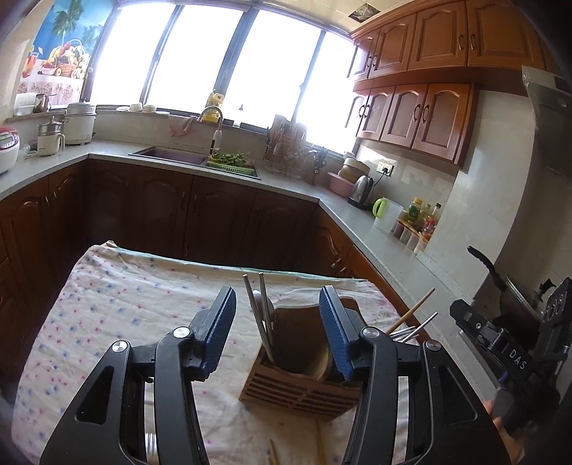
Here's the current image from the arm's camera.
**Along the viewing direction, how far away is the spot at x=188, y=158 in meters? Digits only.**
1.36

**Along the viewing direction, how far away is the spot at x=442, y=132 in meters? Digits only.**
0.70

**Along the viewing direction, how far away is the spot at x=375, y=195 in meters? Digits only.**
1.52

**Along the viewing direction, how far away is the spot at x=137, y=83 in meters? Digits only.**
1.27

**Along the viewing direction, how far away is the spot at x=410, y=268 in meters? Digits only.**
0.71

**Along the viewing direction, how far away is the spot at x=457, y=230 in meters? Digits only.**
0.66

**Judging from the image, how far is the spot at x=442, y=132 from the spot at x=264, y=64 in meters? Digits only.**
1.46

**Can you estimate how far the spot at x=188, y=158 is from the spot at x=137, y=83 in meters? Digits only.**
0.97

